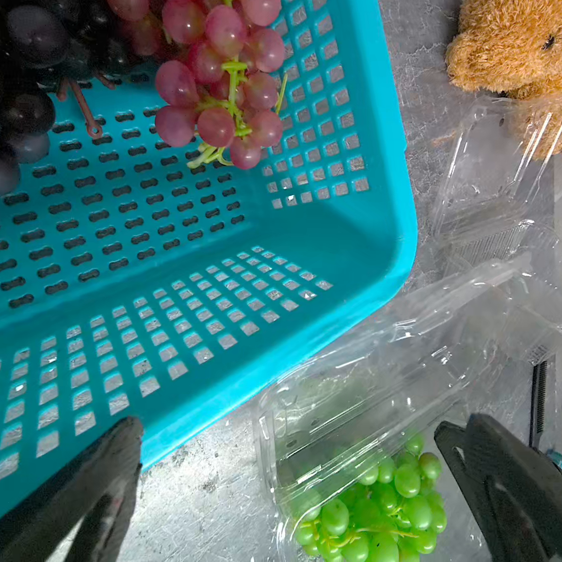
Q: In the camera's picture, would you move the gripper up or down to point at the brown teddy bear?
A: up
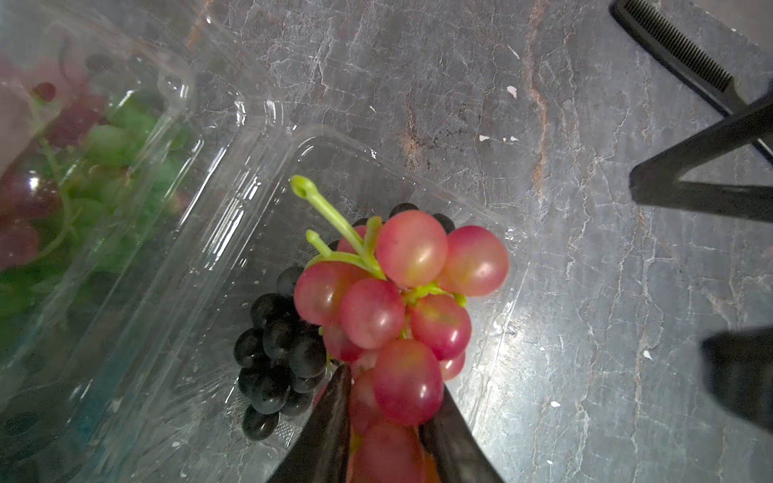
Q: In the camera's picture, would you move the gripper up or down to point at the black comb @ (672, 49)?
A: up
